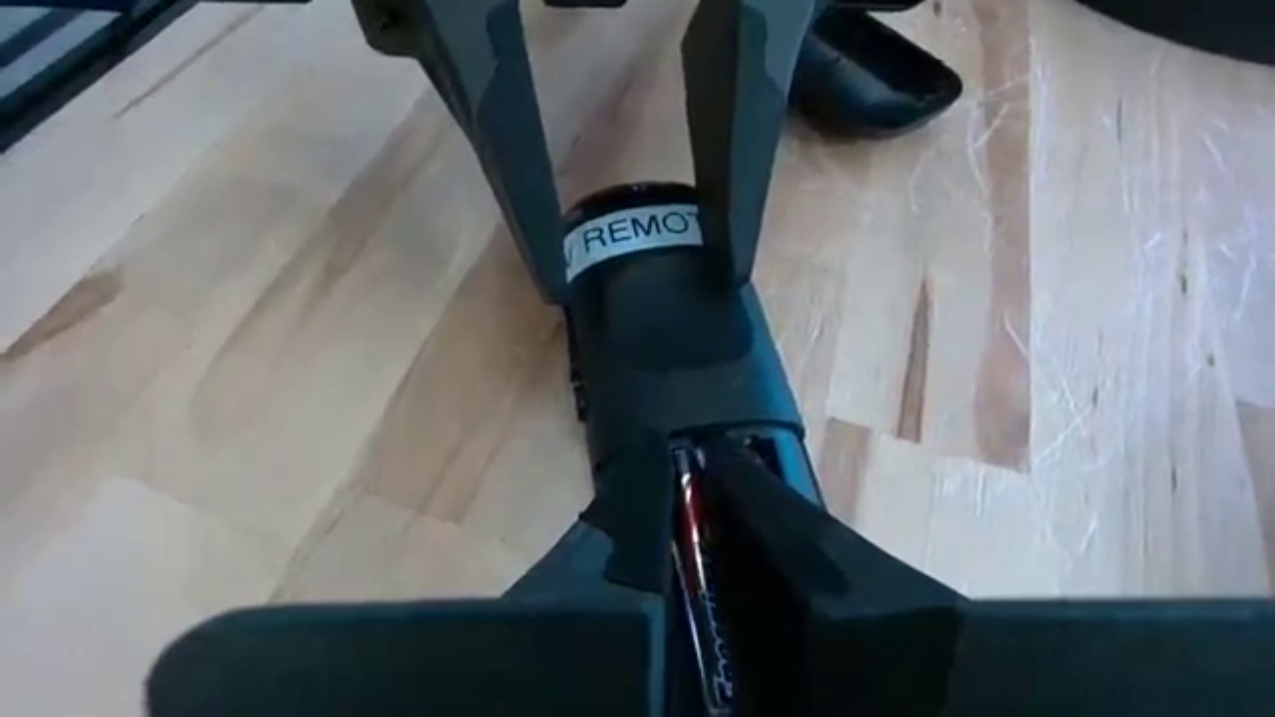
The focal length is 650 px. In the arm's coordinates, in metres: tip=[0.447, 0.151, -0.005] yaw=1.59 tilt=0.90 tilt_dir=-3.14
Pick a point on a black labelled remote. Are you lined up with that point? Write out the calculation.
Black labelled remote: pixel (668, 327)
Where the gripper would land, going straight down: (689, 502)
Gap right in the image ≈ -0.006 m
Gap up in the image ≈ 0.025 m
Image right, in the arm's axes = (cos(yaw), sin(yaw)) = (cos(1.59), sin(1.59)) = (-0.019, 1.000)
Image up, in the arm's axes = (-sin(yaw), cos(yaw)) = (-1.000, -0.019)
Move = gap right × image right + gap up × image up = -0.006 × (-0.019, 1.000) + 0.025 × (-1.000, -0.019) = (-0.025, -0.006) m
Goal = tip + move = (0.447, 0.151) + (-0.025, -0.006) = (0.422, 0.145) m
Distance to move = √((-0.025)² + (-0.006)²) = 0.026 m
Lined up (within 0.02 m)? 0.026 ≥ 0.02, so no
